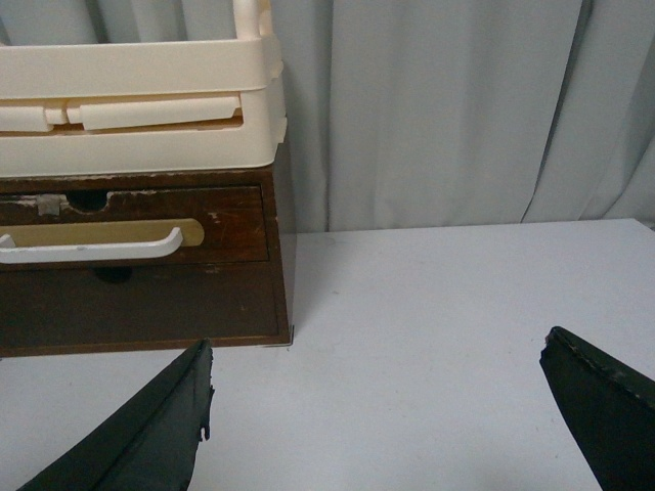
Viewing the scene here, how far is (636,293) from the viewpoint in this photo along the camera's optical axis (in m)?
0.566

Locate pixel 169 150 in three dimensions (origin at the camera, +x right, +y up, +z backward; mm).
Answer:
(-140, 88, -358)

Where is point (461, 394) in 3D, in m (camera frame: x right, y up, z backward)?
(0.139, -0.151, -0.424)

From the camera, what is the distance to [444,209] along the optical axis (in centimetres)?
70.2

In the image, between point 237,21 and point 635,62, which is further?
point 635,62

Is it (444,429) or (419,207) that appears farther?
(419,207)

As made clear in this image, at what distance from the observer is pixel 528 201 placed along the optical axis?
69.9 centimetres

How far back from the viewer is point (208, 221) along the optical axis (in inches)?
15.38

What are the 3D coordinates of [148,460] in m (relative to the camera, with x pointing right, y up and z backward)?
(-0.032, -0.037, -0.071)

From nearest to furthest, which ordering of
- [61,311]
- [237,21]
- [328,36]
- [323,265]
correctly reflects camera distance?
[237,21], [61,311], [328,36], [323,265]

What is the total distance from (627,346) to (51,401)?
0.650 m

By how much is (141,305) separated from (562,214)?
2.274 feet

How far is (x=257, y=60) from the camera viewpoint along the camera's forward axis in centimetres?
33.4

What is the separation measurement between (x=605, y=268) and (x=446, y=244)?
23.7 cm

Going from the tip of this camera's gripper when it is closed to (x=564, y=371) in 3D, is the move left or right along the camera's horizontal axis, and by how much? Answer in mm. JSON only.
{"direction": "right", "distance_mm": 46}

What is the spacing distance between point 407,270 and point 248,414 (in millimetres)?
324

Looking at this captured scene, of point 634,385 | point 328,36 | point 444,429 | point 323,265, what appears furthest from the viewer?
point 323,265

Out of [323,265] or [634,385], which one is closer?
[634,385]

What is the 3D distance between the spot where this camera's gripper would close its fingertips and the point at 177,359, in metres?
0.042

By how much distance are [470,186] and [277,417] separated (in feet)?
1.581

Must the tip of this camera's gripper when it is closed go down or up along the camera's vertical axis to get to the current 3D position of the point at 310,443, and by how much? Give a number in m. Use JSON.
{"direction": "down", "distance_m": 0.158}

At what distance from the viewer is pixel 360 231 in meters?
0.729

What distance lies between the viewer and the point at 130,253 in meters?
0.364

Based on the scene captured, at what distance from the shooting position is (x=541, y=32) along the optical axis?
54.5cm

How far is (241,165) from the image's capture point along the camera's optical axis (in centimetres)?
36.9

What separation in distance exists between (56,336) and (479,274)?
56.1 cm

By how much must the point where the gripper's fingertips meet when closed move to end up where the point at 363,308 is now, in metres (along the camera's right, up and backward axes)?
(0.040, -0.055, -0.447)
